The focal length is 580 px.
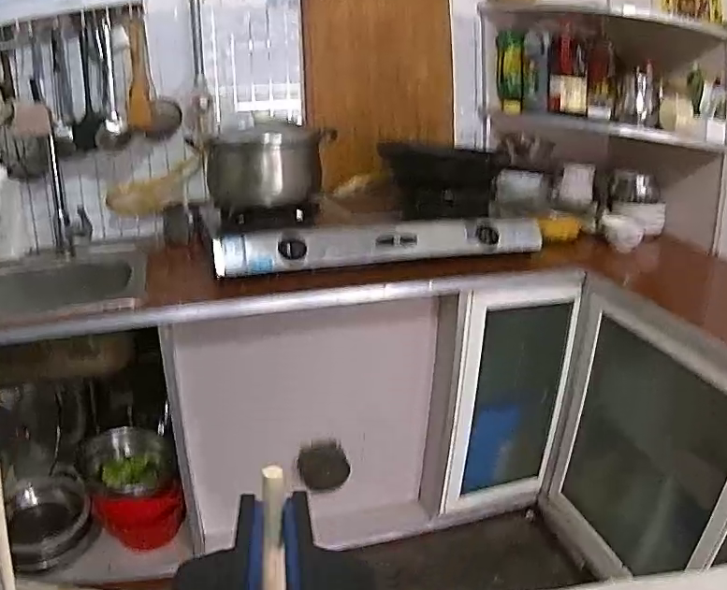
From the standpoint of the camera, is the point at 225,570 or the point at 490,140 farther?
the point at 490,140

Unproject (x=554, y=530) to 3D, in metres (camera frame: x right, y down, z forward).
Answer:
(0.541, 0.619, 1.421)

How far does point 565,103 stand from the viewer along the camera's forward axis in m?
1.473

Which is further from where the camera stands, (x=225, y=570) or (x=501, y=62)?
(x=501, y=62)

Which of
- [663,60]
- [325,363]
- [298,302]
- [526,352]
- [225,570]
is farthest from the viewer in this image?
[663,60]

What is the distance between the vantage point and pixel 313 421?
1.220 meters

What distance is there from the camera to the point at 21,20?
1.103 meters

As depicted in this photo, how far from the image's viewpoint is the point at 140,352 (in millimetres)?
1151

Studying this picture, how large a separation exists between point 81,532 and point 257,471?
43.8 centimetres

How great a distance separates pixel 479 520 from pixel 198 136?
4.171 ft

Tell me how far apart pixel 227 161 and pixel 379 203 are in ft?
1.291

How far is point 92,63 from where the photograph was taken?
122.1 centimetres

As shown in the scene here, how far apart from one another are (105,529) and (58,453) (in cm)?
24.3

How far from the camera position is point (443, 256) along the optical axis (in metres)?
1.217

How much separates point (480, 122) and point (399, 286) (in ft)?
2.778

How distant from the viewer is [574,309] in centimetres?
127.2

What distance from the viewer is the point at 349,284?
107.0cm

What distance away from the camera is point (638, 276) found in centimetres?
121.9

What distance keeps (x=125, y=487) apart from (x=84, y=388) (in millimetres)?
258

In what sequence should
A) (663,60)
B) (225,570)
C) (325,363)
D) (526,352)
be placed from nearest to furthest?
(225,570) < (325,363) < (526,352) < (663,60)

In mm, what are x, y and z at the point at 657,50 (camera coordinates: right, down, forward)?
(909, -747, 1473)

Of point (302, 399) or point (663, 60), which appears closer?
point (302, 399)

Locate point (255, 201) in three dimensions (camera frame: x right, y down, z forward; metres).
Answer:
(-0.214, -0.192, 1.149)
